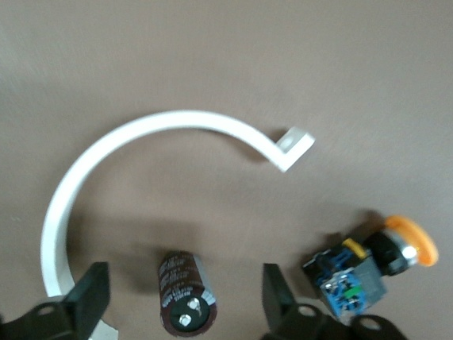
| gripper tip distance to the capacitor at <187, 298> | 0.6 inches |
